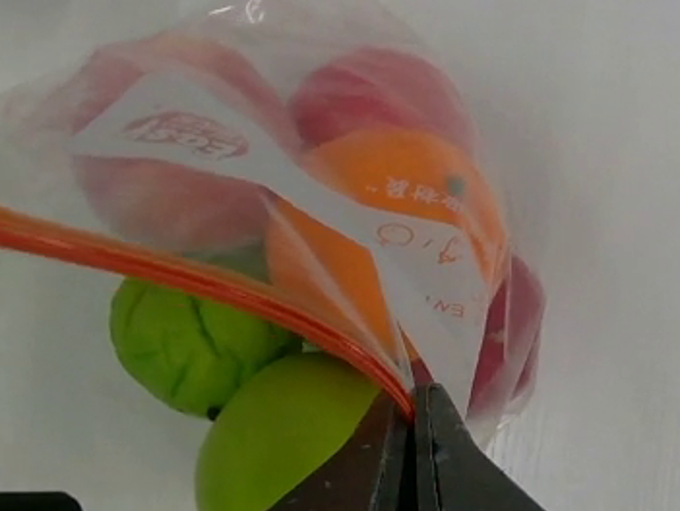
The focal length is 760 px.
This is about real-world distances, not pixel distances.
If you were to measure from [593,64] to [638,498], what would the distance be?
0.229m

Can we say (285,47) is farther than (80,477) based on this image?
Yes

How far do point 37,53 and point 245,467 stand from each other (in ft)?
0.787

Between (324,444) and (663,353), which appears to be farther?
(663,353)

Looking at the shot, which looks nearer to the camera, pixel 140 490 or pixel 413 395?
pixel 413 395

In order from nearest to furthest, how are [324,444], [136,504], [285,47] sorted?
[324,444] < [136,504] < [285,47]

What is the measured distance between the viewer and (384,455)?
0.102 metres

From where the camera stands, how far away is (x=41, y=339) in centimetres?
36.6

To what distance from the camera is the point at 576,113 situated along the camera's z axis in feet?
1.283

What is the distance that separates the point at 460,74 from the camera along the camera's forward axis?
39.1 centimetres

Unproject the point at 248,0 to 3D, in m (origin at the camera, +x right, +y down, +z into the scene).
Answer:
(-0.044, -0.126, 0.389)

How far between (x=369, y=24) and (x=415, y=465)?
1.063ft

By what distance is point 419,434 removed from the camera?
0.111m

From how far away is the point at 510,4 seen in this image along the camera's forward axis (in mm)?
396

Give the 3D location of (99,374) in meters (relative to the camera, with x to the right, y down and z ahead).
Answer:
(-0.111, 0.056, 0.365)

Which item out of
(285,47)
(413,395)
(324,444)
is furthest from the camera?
(285,47)

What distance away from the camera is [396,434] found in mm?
112

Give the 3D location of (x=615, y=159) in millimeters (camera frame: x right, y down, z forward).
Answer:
(145, -51, 389)

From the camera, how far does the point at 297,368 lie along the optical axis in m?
0.261

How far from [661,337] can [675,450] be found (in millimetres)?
59

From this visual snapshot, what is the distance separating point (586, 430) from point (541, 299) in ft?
0.235

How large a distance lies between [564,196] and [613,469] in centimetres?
14.3

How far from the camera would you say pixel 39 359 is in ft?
1.198
